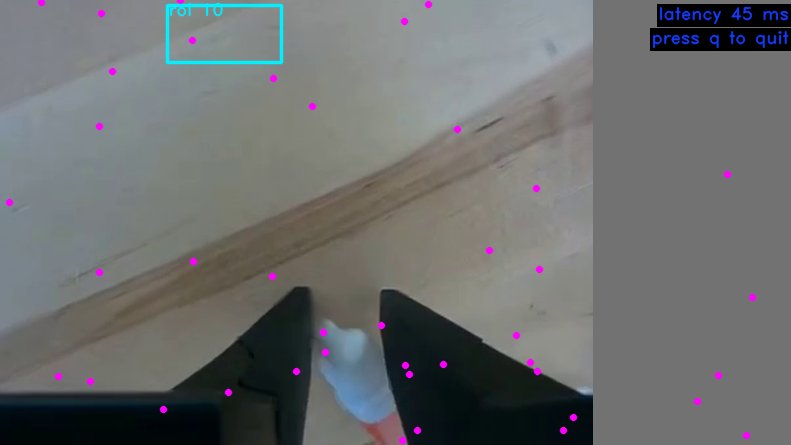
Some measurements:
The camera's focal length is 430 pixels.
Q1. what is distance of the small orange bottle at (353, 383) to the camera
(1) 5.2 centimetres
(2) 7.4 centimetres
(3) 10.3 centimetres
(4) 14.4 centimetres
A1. 3

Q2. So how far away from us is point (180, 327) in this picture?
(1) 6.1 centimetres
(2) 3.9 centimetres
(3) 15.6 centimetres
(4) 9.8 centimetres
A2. 4

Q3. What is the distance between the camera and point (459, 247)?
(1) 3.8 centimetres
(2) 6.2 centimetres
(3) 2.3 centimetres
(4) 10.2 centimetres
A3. 4

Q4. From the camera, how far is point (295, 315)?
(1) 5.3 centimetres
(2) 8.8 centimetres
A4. 2

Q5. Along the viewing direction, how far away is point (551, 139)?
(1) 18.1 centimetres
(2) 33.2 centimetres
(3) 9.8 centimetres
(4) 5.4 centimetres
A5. 3

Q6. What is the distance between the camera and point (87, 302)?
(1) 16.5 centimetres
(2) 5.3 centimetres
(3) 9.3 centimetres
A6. 3

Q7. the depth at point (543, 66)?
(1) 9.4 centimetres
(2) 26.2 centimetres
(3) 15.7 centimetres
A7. 1

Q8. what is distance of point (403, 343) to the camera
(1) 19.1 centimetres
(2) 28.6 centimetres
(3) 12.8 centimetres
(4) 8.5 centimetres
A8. 4

